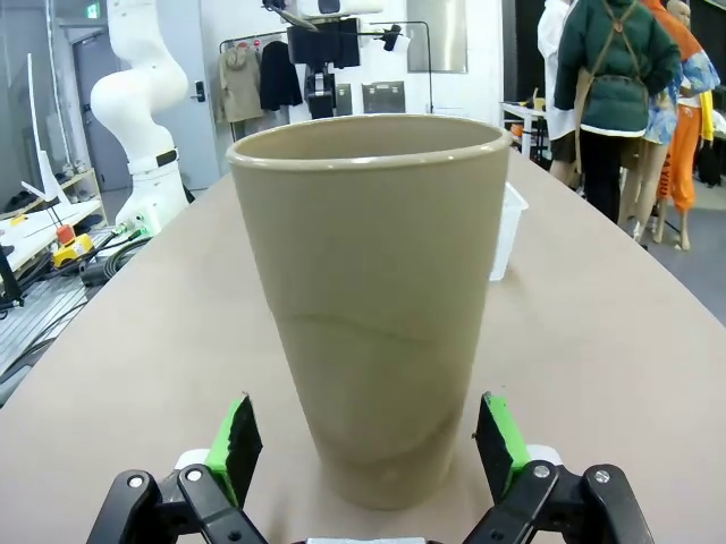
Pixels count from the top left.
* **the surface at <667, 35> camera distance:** 48.3 in
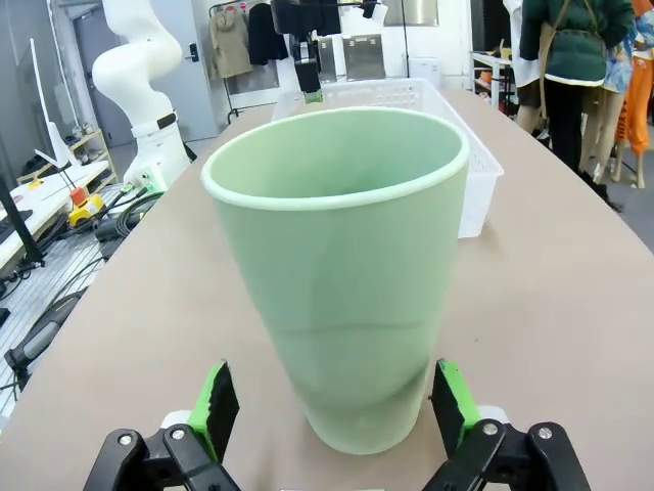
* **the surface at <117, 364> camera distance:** 10.1 in
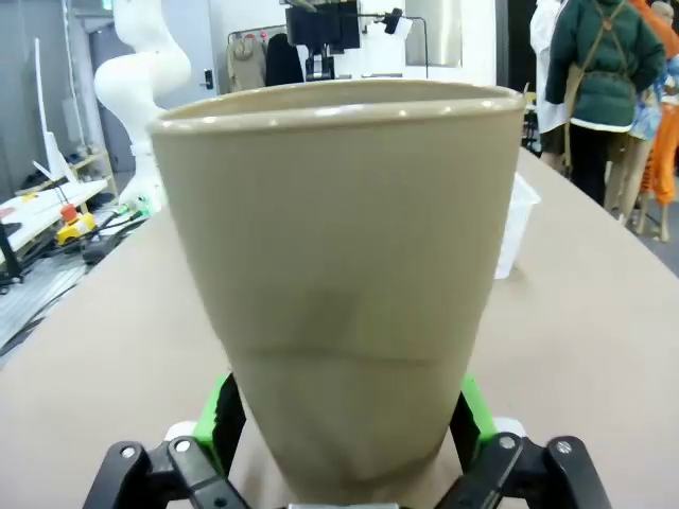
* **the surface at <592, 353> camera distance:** 8.3 in
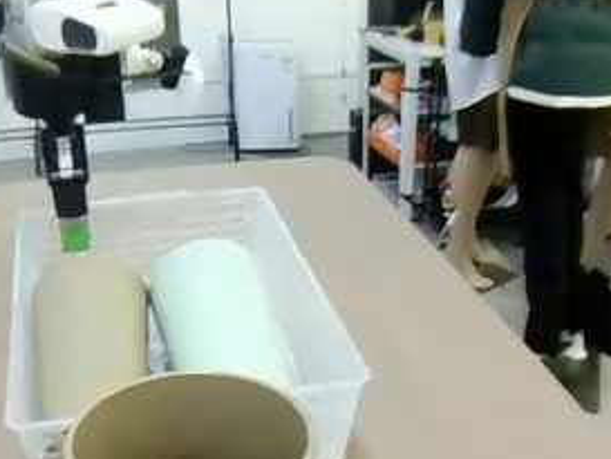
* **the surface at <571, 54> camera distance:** 74.0 in
